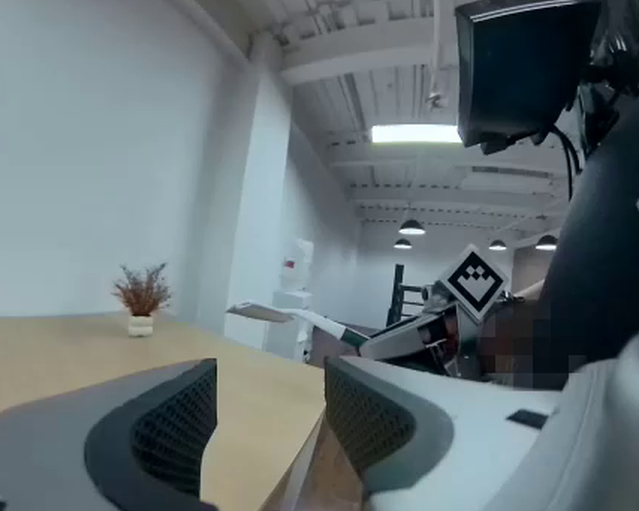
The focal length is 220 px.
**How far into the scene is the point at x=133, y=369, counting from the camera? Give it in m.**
approx. 0.46 m

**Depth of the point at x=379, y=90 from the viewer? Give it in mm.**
approx. 2565 mm

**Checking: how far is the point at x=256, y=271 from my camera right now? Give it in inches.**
approx. 67 in

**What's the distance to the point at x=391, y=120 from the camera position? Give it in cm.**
approx. 318 cm

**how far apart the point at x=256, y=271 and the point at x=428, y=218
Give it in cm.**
approx. 531 cm

